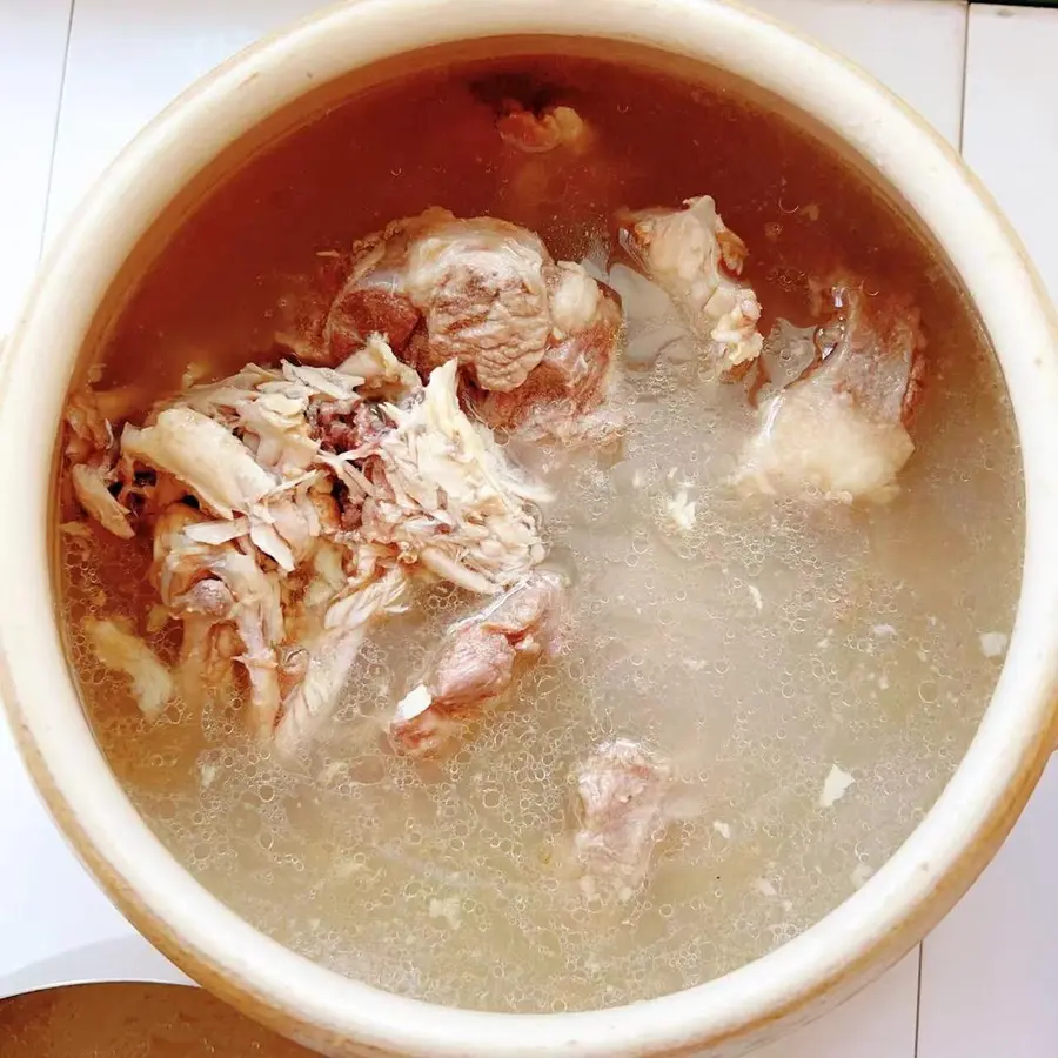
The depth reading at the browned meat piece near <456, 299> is 449 millimetres.
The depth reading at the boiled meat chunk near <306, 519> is 449 millimetres.
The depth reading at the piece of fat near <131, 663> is 437 millimetres.
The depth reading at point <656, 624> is 452 millimetres.
